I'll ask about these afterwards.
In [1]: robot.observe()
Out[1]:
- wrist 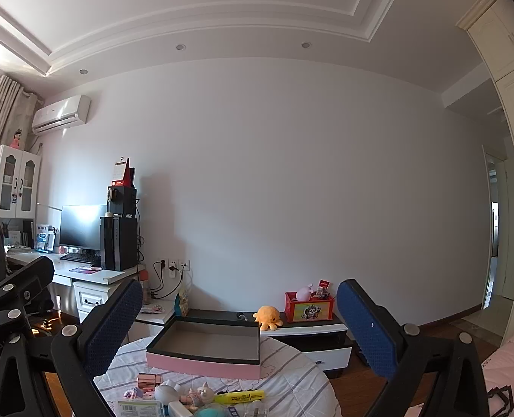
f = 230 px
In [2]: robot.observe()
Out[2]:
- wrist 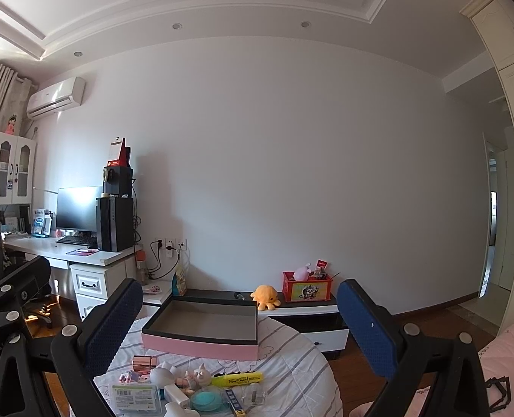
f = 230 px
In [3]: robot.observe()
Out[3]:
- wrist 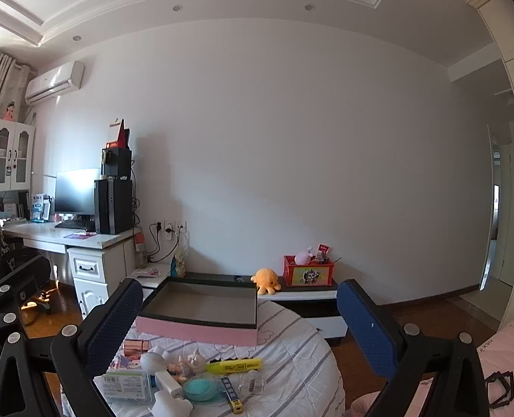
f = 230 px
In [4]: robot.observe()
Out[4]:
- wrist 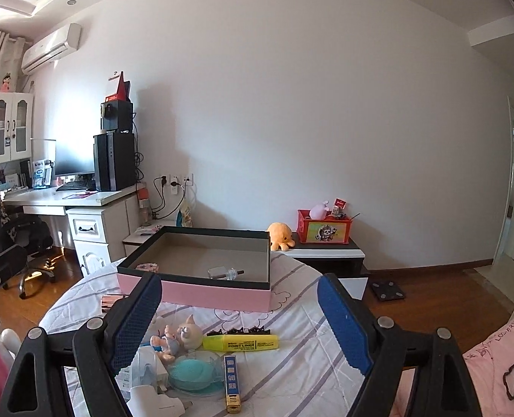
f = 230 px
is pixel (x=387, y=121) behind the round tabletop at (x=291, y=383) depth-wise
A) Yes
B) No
A) Yes
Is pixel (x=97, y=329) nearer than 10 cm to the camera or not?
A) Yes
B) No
A) Yes
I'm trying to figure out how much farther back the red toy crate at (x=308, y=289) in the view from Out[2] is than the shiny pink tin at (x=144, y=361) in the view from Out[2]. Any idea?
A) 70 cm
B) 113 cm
B) 113 cm
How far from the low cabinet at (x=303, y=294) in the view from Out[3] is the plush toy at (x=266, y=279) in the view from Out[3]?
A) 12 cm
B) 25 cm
B) 25 cm
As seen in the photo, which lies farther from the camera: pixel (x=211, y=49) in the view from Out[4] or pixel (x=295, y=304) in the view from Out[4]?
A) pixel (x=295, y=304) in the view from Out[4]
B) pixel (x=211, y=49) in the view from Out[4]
B) pixel (x=211, y=49) in the view from Out[4]
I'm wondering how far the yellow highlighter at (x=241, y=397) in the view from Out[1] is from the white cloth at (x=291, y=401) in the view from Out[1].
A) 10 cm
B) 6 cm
A) 10 cm
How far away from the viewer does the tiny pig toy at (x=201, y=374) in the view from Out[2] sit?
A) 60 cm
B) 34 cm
B) 34 cm
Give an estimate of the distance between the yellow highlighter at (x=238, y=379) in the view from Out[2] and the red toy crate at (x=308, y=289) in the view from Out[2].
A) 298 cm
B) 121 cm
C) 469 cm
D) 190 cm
B) 121 cm
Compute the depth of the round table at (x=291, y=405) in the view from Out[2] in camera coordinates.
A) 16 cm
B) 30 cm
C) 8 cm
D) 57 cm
B) 30 cm
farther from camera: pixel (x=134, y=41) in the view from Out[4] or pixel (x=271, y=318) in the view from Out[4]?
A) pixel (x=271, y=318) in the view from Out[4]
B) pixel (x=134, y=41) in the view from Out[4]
B) pixel (x=134, y=41) in the view from Out[4]
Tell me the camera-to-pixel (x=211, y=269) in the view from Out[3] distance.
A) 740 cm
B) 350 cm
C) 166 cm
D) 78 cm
C) 166 cm
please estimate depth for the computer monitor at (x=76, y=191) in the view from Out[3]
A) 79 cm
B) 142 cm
B) 142 cm
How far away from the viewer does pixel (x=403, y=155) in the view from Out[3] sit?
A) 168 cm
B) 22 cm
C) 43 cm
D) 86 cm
A) 168 cm
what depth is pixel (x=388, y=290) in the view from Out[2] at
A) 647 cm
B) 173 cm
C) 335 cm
B) 173 cm
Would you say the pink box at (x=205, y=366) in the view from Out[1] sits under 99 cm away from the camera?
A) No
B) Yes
B) Yes
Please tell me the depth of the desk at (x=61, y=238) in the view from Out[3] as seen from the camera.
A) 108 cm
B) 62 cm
A) 108 cm
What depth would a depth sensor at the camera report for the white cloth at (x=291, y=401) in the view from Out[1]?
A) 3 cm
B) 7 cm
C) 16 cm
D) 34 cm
D) 34 cm
